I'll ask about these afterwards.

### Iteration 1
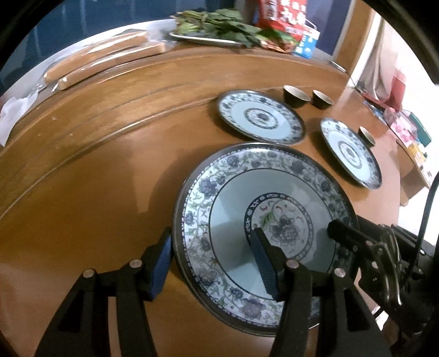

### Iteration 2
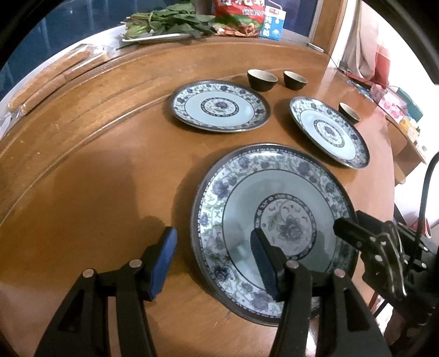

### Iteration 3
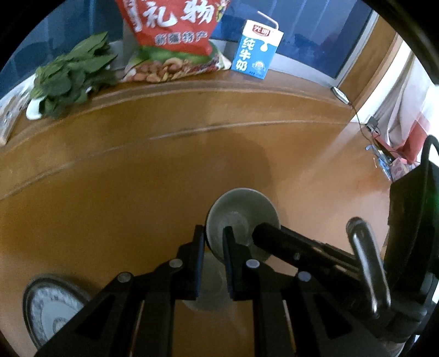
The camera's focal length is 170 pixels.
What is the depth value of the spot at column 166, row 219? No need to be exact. 8 inches.
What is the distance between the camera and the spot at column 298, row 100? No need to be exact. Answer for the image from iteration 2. 10 inches.
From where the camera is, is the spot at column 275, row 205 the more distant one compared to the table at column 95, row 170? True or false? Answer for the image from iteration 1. False.
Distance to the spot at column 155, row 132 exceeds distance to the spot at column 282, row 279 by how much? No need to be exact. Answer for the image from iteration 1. 6 inches.
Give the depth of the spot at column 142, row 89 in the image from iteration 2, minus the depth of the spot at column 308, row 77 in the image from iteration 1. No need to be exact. -6 inches.
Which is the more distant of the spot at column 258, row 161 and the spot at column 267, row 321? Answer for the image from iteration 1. The spot at column 258, row 161.
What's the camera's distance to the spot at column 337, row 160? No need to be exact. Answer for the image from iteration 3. 14 inches.
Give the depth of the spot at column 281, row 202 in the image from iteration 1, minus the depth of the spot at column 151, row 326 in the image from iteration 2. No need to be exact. 2 inches.
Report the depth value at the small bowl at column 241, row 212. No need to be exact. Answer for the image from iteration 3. 5 inches.
